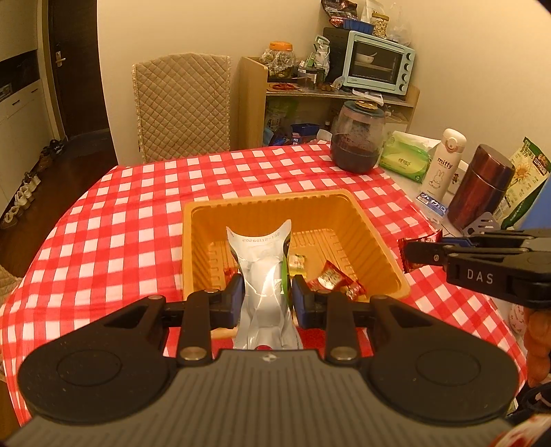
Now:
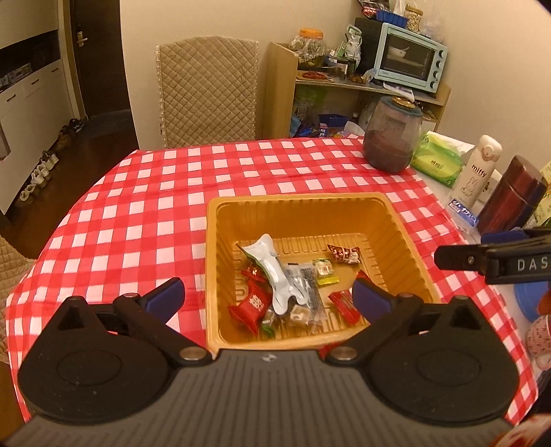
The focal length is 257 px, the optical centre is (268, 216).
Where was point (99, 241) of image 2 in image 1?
[85, 250]
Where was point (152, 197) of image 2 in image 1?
[133, 208]
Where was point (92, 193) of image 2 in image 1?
[77, 207]
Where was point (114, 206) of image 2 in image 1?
[98, 218]
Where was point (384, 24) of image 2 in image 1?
[351, 32]
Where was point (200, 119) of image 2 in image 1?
[177, 135]
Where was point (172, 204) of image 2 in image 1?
[151, 213]
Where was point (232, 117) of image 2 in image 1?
[207, 131]
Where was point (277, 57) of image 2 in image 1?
[248, 71]
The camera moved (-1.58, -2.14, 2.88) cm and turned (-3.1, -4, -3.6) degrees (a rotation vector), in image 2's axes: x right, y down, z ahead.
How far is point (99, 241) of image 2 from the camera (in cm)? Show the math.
In image 1: (85, 250)
Lens distortion: too large to triangulate
Depth by eye ≈ 35.5 cm
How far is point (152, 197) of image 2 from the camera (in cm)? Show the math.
In image 1: (133, 208)
Lens distortion: too large to triangulate
Depth by eye ≈ 43.0 cm
